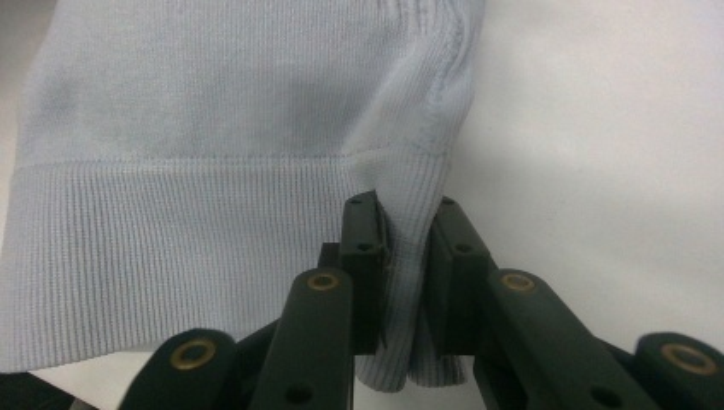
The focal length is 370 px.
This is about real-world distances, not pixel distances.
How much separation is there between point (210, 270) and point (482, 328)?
0.303 ft

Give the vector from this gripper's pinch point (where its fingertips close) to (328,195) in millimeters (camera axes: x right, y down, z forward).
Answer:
(-20, -10, 15)

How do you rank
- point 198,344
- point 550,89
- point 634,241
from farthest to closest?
point 550,89, point 634,241, point 198,344

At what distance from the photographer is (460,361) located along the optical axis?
0.295 feet

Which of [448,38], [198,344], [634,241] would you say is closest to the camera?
[198,344]

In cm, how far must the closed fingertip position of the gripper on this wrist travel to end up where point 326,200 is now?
2.7

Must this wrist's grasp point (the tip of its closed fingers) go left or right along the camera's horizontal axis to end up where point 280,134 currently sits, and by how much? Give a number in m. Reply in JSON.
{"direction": "left", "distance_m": 0.038}

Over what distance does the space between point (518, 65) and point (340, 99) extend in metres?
0.077

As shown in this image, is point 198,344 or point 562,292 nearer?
point 198,344

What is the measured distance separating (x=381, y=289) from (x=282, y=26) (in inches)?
4.24

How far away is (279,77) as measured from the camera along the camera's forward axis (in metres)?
0.136

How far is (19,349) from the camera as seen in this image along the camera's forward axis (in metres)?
0.105

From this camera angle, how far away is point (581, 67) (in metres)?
0.147

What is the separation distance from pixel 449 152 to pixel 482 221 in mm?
47

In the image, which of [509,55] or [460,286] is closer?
[460,286]

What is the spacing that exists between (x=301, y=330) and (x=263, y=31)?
0.120 m

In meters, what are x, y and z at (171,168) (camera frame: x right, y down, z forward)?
(-0.067, -0.013, 0.131)

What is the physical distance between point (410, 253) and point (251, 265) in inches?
2.49

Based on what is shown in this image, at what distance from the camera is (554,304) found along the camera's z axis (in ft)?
0.207

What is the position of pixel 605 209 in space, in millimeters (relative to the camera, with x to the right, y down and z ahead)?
(84, 2, 127)

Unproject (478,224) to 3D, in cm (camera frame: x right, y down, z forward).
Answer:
(4.2, 0.7, 13.2)

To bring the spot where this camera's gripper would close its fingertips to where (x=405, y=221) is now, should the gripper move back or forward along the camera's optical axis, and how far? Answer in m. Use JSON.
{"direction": "back", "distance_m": 0.022}

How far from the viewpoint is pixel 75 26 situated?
153 millimetres

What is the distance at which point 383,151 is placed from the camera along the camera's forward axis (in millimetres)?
106

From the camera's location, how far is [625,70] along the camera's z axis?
0.472 feet

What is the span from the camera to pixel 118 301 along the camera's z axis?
11.9 centimetres

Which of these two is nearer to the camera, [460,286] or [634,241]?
[460,286]
